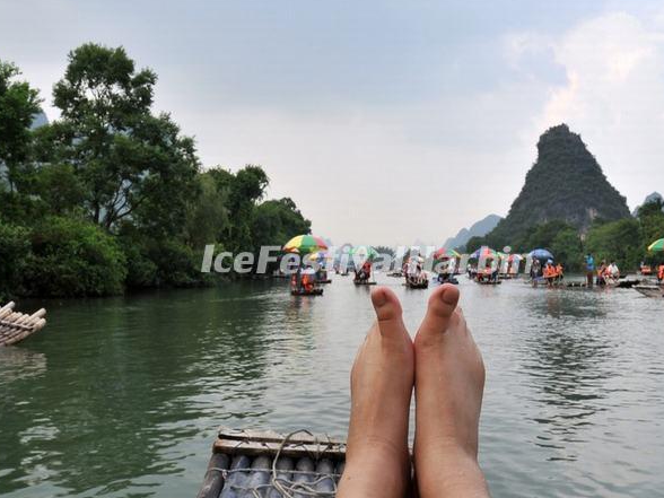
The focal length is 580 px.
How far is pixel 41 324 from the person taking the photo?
34.8ft

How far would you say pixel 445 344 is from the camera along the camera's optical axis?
254cm

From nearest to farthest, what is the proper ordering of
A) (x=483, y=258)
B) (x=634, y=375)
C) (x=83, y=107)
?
(x=634, y=375)
(x=83, y=107)
(x=483, y=258)

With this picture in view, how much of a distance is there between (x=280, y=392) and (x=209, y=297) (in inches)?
791

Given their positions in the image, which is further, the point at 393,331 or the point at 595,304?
the point at 595,304

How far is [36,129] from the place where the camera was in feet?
97.6

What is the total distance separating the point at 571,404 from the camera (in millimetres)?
5930

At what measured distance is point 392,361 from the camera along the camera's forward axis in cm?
252

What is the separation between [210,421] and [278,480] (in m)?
2.65

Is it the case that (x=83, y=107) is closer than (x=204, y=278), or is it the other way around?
(x=83, y=107)

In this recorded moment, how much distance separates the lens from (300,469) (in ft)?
10.5

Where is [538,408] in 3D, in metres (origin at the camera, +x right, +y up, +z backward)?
(2.13, -1.65, -5.82)

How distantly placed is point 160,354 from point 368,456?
8194 millimetres

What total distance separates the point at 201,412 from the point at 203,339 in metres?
6.04

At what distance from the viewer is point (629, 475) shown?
390 centimetres

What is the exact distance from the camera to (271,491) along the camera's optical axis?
2933 millimetres

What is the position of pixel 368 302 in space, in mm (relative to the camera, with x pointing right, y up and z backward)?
(1455, -2093, -22577)

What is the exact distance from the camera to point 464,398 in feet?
7.80

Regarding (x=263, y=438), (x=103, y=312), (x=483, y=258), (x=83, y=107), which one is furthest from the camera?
(x=483, y=258)

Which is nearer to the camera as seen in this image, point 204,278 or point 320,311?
point 320,311

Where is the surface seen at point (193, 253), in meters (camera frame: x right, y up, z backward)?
(-8.66, -0.31, -36.94)

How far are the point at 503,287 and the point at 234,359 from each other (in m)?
28.9

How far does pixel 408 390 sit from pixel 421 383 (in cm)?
7
